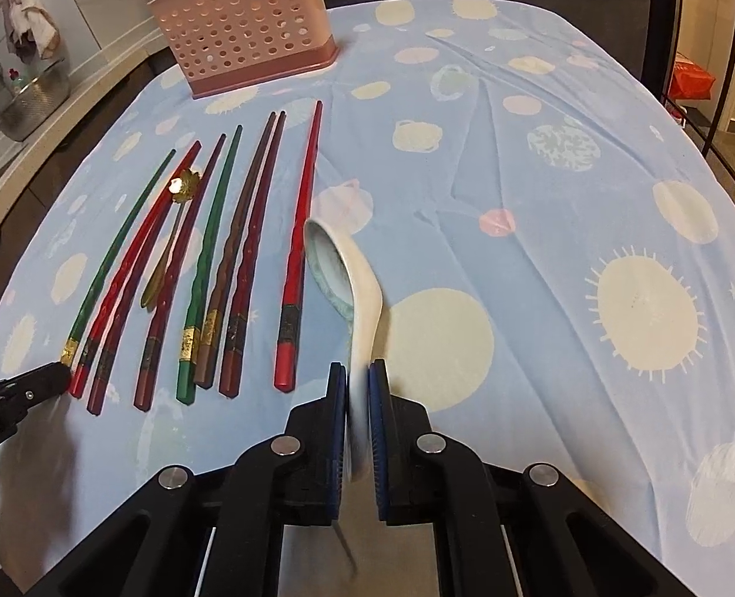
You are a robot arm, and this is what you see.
Prompt: Compute the depth of the surface at x=406, y=9 in camera coordinates. Answer in a sentence.
Response: In this image, the depth of the surface at x=406, y=9 is roughly 36.7 cm.

Prompt: Compute the depth of the surface at x=383, y=312 in camera coordinates. Answer in a sentence.
Response: In this image, the depth of the surface at x=383, y=312 is roughly 15.9 cm.

Prompt: Compute the depth of the surface at x=400, y=496 in camera coordinates. Answer in a sentence.
Response: In this image, the depth of the surface at x=400, y=496 is roughly 6.3 cm.

